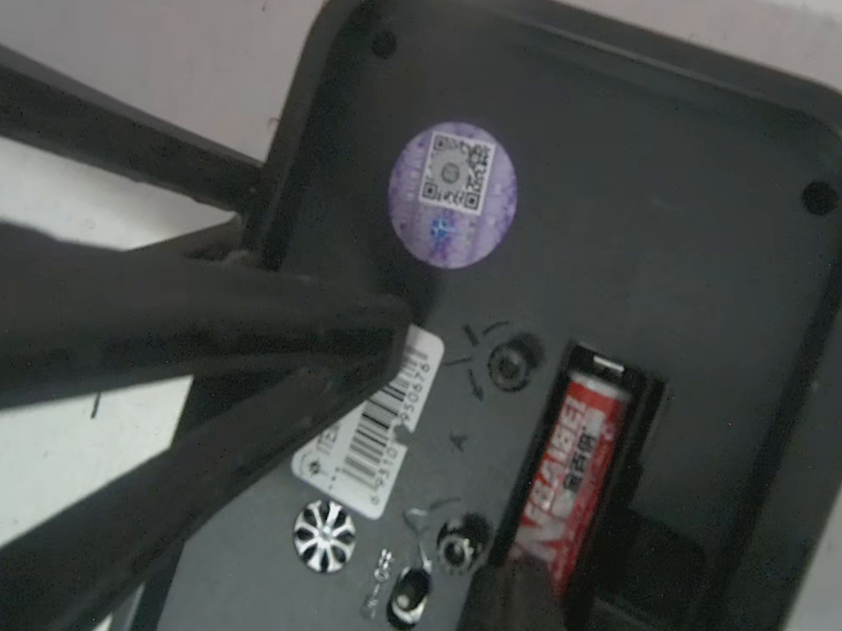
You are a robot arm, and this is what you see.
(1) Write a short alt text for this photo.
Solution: Back of a black battery-powered device
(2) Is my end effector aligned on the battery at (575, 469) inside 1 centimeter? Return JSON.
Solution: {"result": false}
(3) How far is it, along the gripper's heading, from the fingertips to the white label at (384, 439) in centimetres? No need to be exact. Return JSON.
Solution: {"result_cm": 2}
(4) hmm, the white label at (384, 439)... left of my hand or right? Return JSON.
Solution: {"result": "left"}
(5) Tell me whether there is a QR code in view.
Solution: Yes, a QR code is visible on a round sticker.
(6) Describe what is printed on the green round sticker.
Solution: The round sticker is purple rather than green, and it has a QR code printed on it.
